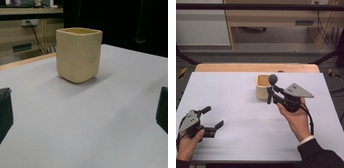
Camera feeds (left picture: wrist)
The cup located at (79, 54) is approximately 9.8 cm in width.
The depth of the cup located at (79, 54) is 30.6 cm.
